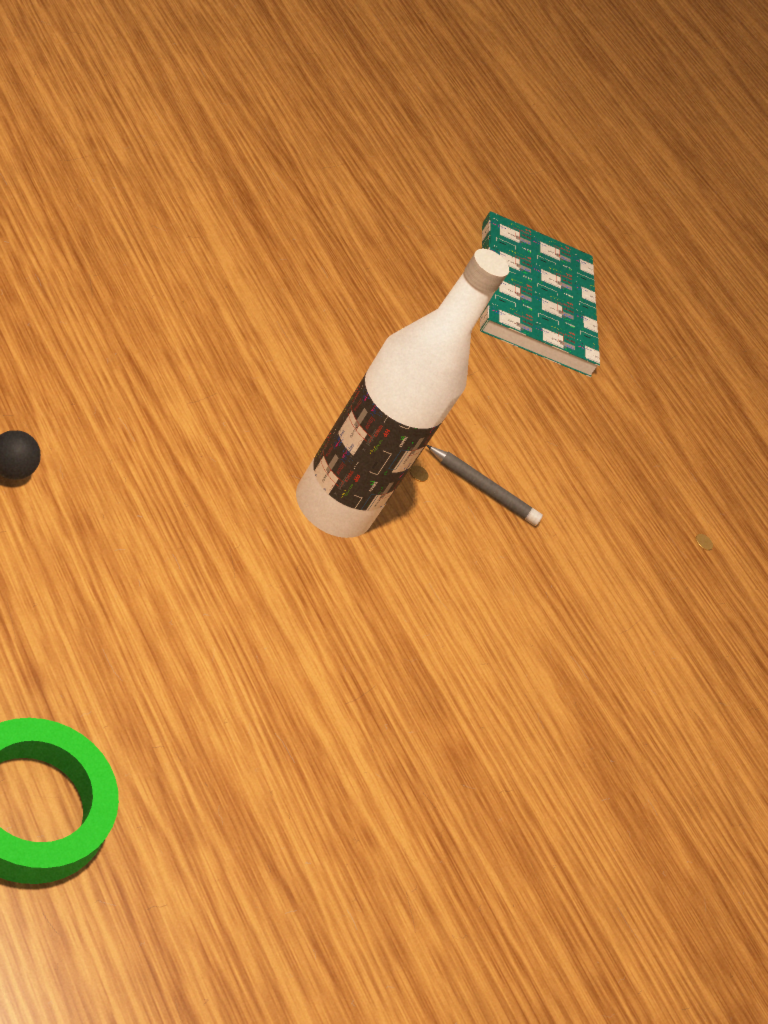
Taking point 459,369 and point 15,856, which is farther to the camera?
point 459,369

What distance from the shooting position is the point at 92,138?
1474 millimetres

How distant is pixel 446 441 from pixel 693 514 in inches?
11.64

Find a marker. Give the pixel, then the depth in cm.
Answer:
(487,485), 138.2 cm

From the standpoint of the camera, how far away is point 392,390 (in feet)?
3.765

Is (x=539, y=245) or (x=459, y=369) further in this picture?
(x=539, y=245)

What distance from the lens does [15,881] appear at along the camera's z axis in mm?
937

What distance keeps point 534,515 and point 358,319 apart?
0.928ft

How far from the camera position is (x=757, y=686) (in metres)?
1.387

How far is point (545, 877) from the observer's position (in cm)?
112.9

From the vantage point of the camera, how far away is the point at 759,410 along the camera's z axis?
1.706m

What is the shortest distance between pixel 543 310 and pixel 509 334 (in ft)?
0.220

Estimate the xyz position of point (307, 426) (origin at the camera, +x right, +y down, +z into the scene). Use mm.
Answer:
(-72, -80, 1340)

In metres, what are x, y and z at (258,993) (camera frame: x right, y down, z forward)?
(-0.085, 0.325, 0.963)

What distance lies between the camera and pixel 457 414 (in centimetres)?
145.0

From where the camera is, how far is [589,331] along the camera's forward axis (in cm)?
161.7

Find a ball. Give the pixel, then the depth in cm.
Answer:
(18,455), 112.0 cm

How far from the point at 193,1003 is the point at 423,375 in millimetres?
500

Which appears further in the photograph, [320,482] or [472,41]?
[472,41]
